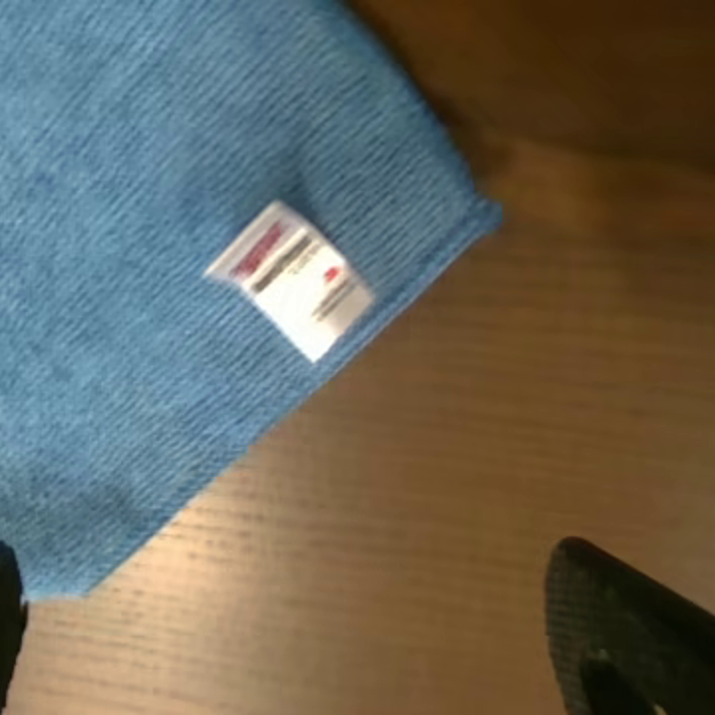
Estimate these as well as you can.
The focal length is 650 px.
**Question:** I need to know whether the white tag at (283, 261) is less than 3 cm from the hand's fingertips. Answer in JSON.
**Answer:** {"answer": false}

